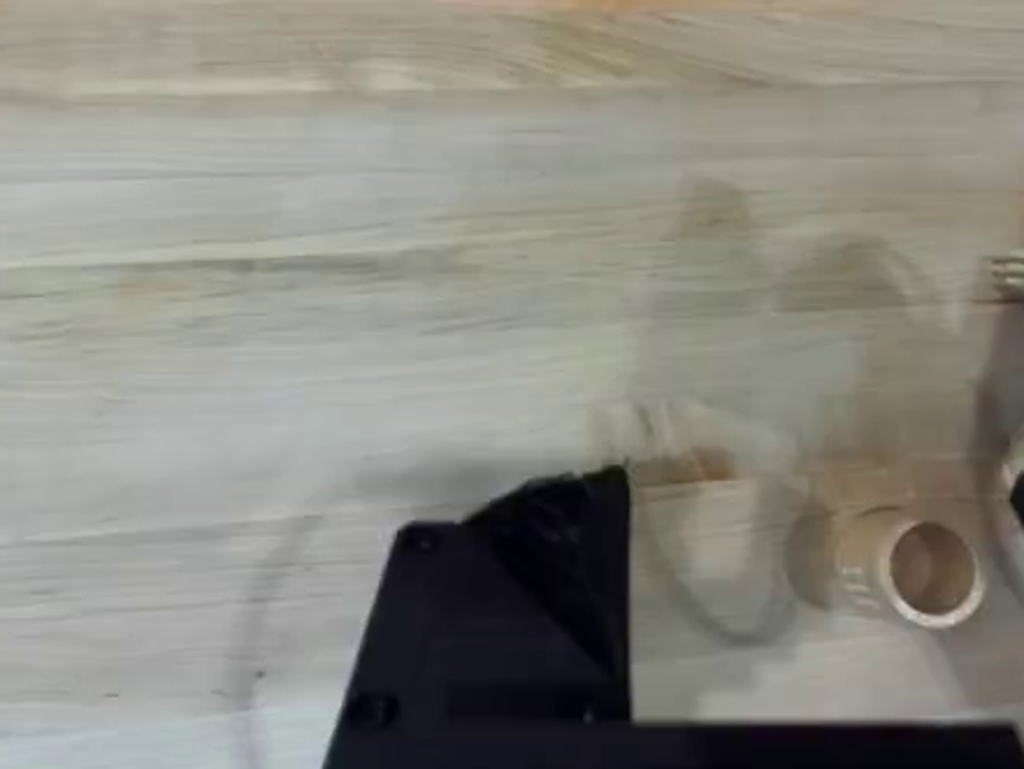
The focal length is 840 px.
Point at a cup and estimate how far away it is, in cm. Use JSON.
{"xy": [925, 549], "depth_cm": 44.3}
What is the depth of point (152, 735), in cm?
40.6
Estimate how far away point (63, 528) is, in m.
0.413
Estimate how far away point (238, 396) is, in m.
0.433
